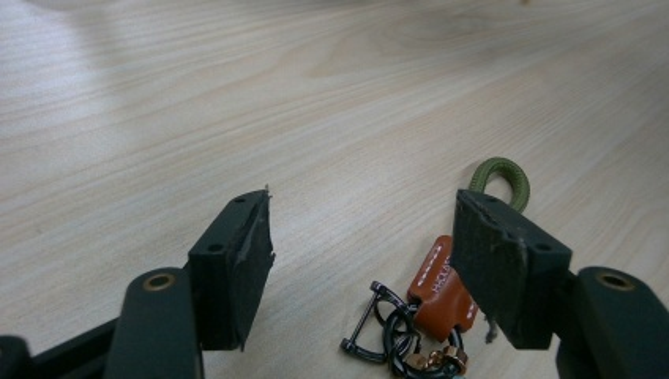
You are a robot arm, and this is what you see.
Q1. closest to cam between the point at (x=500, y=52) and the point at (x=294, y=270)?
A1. The point at (x=294, y=270) is in front.

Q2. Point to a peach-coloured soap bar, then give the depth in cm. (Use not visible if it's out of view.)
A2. not visible

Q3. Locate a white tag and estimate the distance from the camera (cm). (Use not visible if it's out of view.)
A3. not visible

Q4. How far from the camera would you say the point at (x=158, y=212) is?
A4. Depth: 12.9 cm.

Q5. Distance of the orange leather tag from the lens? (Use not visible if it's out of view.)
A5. It's about 12.2 cm away.

